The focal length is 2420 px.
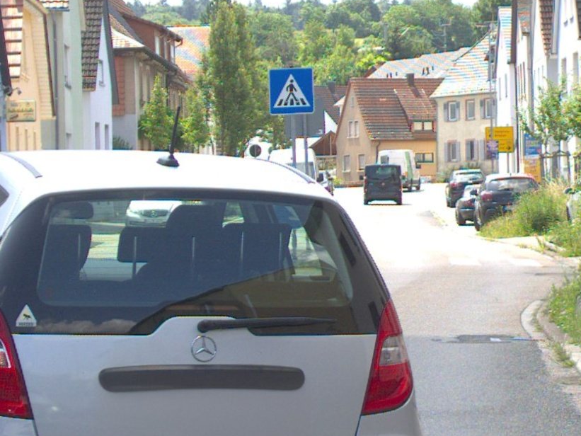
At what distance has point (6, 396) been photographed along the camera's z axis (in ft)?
25.3

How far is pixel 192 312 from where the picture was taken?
7767 millimetres

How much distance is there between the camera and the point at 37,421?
25.2 feet

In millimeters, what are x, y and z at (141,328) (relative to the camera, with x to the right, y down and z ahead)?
(-471, 351, 7728)

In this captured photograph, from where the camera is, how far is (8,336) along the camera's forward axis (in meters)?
7.79

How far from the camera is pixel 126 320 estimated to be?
25.6 feet

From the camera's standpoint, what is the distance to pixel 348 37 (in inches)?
1548

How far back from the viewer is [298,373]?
791 centimetres

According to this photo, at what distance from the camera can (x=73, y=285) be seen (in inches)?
304

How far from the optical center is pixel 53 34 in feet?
211

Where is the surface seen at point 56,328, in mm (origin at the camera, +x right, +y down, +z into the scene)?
(-740, 348, 7719)

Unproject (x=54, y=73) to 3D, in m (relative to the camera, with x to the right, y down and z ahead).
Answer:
(-6.24, -3.79, 64.17)
